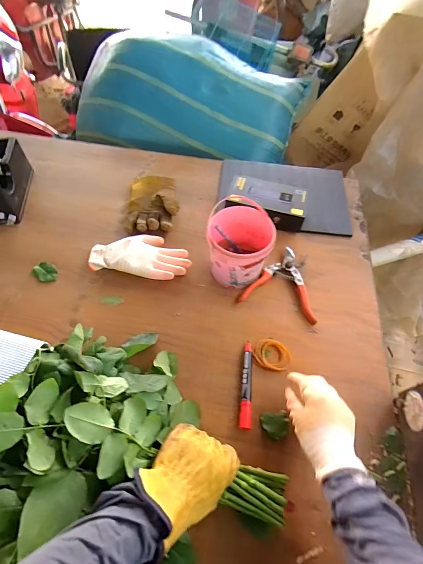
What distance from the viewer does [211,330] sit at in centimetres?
64.0

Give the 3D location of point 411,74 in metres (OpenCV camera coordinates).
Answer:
(0.620, -0.643, 1.003)

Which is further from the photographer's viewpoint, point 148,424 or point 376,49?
point 376,49

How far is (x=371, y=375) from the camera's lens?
1.934 feet

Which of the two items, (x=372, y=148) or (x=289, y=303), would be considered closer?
(x=289, y=303)

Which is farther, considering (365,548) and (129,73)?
(129,73)

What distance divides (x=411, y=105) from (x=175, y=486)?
1255mm

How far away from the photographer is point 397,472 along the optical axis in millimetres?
509

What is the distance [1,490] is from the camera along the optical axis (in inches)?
15.23

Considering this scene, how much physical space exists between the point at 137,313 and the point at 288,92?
94.8cm

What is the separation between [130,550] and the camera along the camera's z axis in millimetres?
322

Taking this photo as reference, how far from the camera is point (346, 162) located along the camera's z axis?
4.317ft

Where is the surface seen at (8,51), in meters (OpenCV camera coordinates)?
(-0.918, -1.042, 1.462)

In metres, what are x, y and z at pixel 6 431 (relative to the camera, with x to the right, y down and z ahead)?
(-0.242, 0.176, 0.381)

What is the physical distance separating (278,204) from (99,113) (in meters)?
0.72

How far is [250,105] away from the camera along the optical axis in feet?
3.49

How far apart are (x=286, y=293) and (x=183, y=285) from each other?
0.720 feet

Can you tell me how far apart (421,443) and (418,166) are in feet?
2.89

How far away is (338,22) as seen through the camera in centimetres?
181.5

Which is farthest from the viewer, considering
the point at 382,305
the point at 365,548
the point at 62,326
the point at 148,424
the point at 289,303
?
the point at 382,305

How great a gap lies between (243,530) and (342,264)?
1.798 feet

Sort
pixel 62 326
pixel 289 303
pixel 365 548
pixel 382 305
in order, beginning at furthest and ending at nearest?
pixel 382 305
pixel 289 303
pixel 62 326
pixel 365 548

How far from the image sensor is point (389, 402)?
1.865 ft
